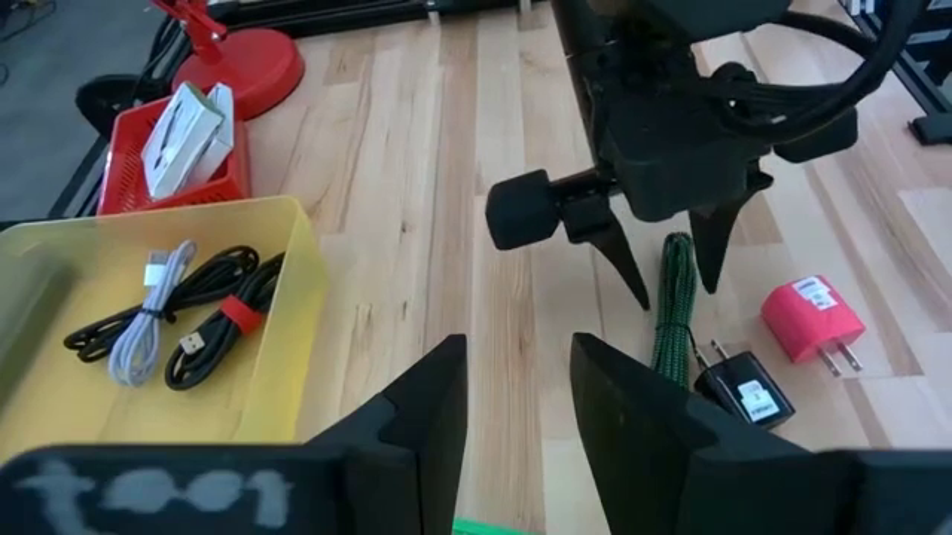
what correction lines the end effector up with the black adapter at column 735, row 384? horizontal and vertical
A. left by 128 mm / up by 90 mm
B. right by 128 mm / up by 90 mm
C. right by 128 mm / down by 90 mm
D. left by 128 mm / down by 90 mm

C

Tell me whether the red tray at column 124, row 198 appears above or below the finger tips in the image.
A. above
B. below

A

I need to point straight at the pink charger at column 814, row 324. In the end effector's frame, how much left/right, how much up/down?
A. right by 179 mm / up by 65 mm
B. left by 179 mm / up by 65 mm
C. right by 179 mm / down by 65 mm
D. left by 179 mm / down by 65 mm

C

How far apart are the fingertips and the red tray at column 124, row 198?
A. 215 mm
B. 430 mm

B

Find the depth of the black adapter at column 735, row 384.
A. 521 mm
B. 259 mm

B

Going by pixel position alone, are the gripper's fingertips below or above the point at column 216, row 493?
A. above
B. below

A

